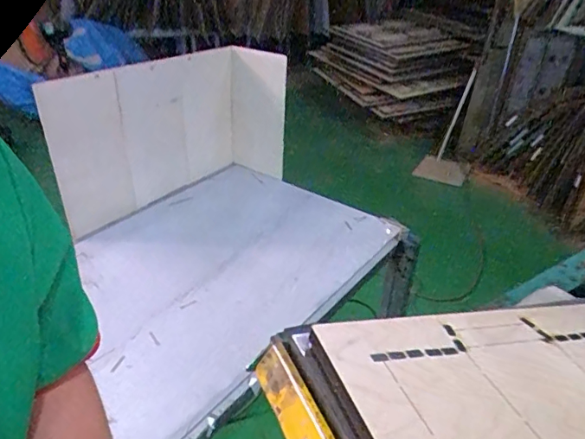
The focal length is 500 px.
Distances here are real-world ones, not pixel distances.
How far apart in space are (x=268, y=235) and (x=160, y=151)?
40.1cm

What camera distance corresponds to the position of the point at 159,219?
133.8 cm

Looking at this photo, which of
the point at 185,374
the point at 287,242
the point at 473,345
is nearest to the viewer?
the point at 473,345

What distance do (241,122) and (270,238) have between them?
1.283 feet

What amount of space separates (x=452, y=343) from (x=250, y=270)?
2.311 ft

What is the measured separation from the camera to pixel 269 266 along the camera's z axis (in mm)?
1268

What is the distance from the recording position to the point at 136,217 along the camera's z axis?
1331 millimetres

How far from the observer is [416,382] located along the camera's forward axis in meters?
0.52

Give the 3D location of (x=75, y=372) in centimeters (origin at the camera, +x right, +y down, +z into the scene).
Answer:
(-15.8, 11.2, 36.5)

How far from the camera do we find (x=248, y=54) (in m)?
1.40

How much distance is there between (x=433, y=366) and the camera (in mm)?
552

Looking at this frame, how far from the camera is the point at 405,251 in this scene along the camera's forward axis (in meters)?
1.41

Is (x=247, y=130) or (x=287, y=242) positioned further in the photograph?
(x=247, y=130)

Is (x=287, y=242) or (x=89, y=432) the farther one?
(x=287, y=242)

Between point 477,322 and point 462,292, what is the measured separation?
783 mm

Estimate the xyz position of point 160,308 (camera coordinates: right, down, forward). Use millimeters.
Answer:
(-285, 191, 1081)

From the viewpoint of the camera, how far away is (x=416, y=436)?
45.6 cm

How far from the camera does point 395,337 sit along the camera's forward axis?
57.8 cm

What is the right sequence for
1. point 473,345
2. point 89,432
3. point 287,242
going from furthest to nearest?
1. point 287,242
2. point 473,345
3. point 89,432

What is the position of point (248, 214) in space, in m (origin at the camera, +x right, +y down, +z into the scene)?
(-0.127, -0.014, 1.459)

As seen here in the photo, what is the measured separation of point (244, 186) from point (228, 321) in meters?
0.65

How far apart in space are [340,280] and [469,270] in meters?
0.37

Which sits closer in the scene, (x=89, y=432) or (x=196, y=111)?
(x=89, y=432)
